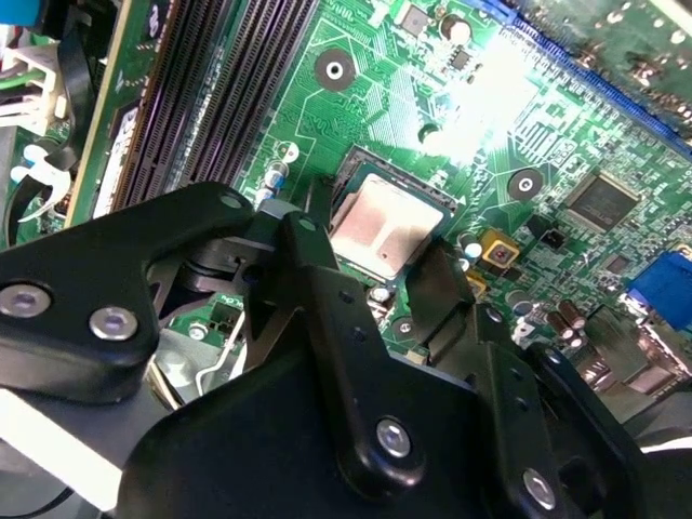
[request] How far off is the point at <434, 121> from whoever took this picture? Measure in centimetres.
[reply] about 13.6 cm
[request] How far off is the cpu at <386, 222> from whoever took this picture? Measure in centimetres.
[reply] about 15.0 cm
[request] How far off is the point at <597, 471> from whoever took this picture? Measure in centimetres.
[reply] about 9.2 cm
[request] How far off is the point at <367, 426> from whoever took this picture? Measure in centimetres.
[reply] about 6.3 cm
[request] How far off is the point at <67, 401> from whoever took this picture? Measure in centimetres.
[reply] about 6.2 cm
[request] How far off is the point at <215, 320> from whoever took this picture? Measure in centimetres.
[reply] about 17.8 cm
